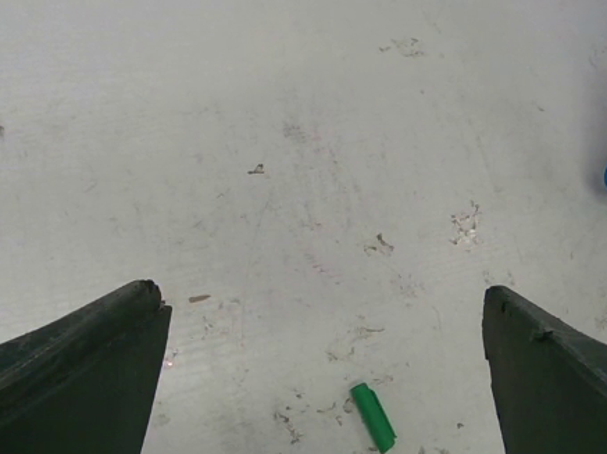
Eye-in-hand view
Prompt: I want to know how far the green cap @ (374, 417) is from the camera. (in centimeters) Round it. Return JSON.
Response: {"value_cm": 36}

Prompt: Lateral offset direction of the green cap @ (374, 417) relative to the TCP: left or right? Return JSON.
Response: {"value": "right"}

